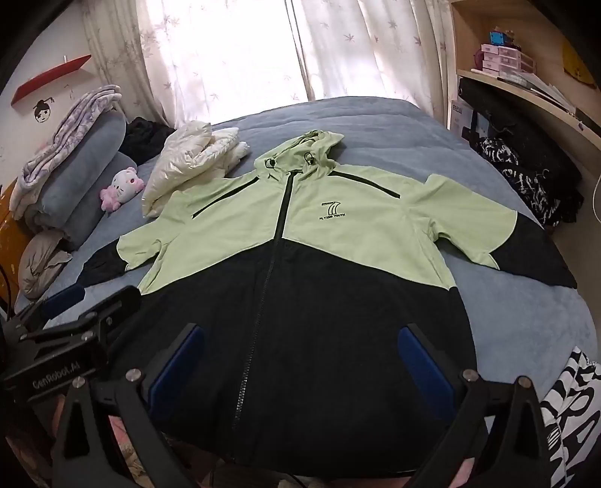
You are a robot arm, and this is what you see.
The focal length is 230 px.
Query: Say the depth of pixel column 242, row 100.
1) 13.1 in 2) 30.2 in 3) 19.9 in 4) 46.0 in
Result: 4
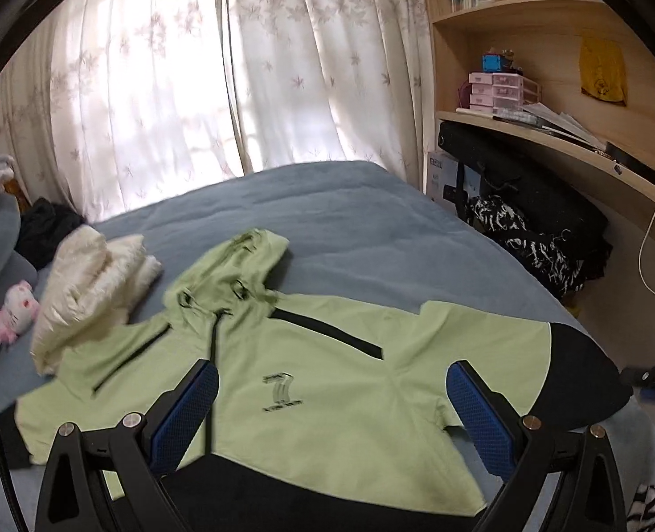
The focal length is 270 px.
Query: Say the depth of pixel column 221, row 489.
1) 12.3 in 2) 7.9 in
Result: 2
